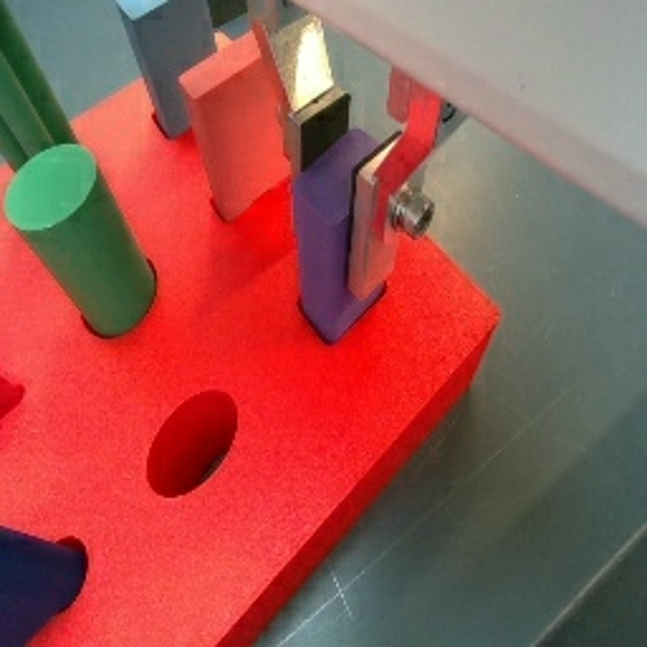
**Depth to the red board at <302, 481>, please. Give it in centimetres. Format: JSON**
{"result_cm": 14.4}

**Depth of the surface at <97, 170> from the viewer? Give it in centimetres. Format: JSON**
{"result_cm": 14.0}

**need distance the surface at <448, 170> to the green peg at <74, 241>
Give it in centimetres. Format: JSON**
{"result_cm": 22.7}

